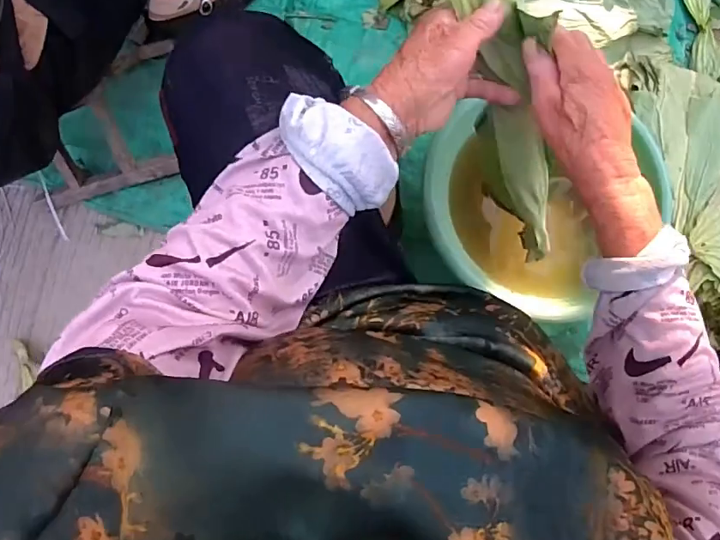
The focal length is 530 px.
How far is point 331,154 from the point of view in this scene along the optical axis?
31.4 cm

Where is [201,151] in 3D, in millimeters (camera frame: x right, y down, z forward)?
(-114, -88, 368)

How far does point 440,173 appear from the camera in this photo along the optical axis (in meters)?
0.711

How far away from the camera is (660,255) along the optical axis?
0.298 m

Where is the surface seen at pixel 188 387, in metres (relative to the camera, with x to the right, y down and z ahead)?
(-0.069, 0.047, 0.200)

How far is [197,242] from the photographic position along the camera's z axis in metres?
0.310

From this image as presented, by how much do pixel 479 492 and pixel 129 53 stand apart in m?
0.800

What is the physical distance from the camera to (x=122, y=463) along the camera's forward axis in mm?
147

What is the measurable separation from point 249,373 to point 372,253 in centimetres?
17.6

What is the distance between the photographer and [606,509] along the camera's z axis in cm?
21.0

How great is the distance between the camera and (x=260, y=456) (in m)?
0.207

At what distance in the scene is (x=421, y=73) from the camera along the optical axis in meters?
0.322

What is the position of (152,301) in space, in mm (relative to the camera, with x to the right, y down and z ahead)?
(-120, 18, 288)

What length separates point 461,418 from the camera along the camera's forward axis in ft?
0.770
